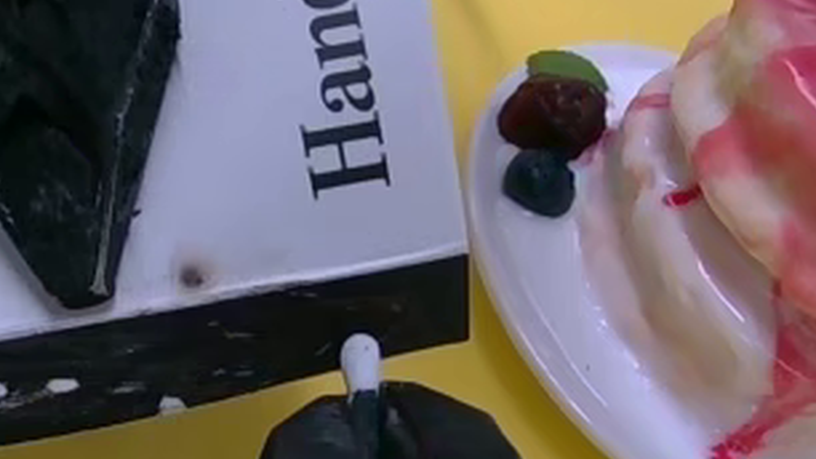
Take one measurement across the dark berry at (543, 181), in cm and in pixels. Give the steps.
Actual size ≈ 1.3 cm
Endpoints: (505, 172), (575, 189)
Apparent size = √((575 − 505)² + (189 − 172)²) = 72 px
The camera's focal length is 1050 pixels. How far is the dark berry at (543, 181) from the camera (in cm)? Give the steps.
Depth = focal length × actual size / apparent size = 1050 × 1.3 / 72 = 19.0 cm
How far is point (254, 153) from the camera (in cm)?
10.7
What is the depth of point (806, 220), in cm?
15.8
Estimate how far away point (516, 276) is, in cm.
19.1
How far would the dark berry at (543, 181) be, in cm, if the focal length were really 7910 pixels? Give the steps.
Depth = focal length × actual size / apparent size = 7910 × 1.3 / 72 = 142.8 cm
